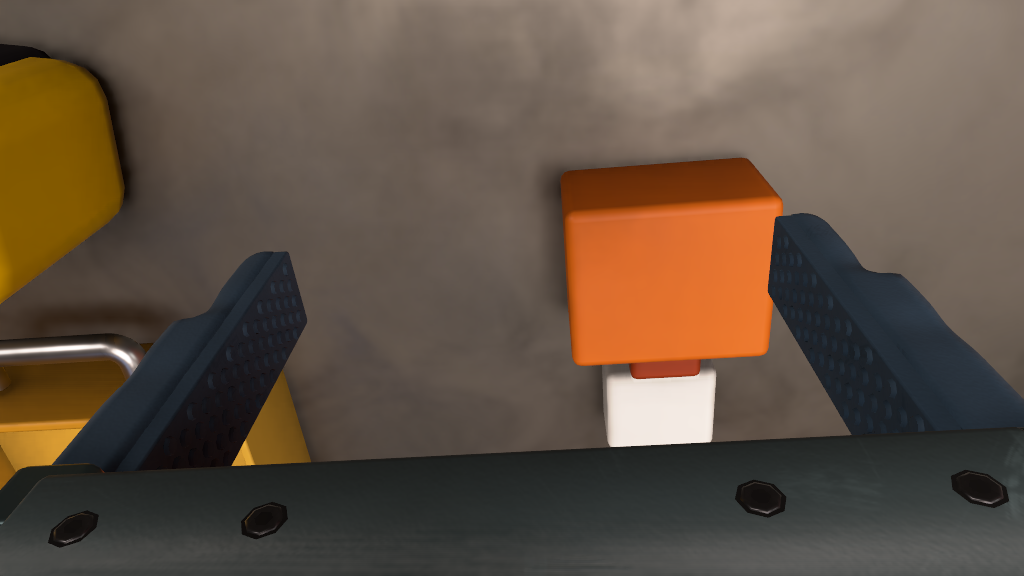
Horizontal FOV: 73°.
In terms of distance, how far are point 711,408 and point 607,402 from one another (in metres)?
0.048

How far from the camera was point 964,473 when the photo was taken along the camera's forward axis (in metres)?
0.069

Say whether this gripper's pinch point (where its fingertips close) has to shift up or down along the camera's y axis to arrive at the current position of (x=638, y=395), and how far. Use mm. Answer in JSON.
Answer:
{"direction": "down", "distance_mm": 53}

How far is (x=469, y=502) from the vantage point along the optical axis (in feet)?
0.235

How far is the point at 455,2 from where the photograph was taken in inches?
10.48

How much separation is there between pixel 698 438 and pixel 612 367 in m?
0.055

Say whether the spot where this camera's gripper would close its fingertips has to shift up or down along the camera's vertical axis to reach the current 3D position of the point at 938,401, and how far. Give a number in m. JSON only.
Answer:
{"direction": "down", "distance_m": 0.020}

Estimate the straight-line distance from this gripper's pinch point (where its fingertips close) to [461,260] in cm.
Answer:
15.9

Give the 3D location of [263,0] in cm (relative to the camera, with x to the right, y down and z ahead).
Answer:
(-9.6, -11.1, 26.8)

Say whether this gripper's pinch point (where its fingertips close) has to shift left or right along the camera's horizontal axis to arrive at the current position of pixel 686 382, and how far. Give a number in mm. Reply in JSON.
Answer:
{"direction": "right", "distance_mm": 75}

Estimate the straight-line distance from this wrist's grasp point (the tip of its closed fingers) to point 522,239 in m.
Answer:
0.152

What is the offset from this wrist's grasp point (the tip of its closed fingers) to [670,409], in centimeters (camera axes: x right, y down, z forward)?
(6.9, 6.0, 15.7)

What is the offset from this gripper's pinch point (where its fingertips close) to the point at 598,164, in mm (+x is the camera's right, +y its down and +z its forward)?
(33, -49, 132)

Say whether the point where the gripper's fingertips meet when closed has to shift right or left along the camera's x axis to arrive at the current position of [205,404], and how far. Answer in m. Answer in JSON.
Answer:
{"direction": "left", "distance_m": 0.057}

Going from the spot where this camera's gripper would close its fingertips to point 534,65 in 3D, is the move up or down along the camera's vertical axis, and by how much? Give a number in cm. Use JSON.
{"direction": "up", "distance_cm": 8.5}

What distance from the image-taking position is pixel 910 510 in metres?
0.066

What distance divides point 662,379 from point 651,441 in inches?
1.43

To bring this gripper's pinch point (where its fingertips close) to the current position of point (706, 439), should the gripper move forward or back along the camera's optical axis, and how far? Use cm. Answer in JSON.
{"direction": "forward", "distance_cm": 16.6}

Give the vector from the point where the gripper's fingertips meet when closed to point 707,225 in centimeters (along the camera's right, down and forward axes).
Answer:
(6.7, -1.9, 9.0)

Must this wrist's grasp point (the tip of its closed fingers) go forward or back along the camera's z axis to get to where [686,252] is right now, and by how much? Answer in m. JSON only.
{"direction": "forward", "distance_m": 0.096}
